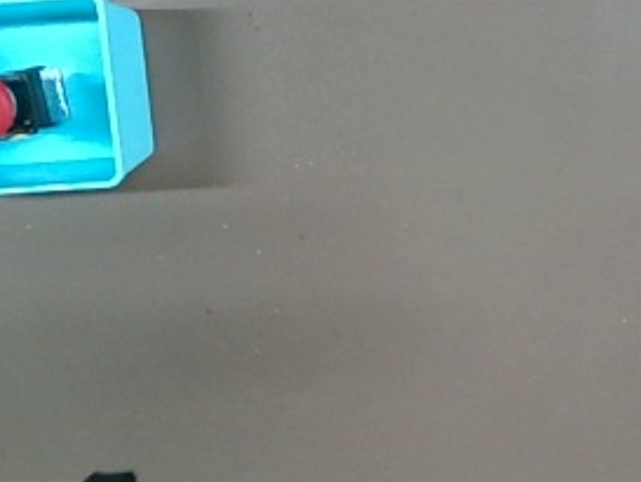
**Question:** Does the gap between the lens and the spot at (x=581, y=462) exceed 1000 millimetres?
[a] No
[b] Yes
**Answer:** [a] No

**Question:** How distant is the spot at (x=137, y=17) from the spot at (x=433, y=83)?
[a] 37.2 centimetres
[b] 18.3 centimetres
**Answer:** [b] 18.3 centimetres

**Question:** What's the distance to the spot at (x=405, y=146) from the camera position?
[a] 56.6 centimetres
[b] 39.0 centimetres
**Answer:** [a] 56.6 centimetres

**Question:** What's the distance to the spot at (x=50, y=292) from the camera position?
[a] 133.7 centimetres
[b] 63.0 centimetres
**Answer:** [b] 63.0 centimetres

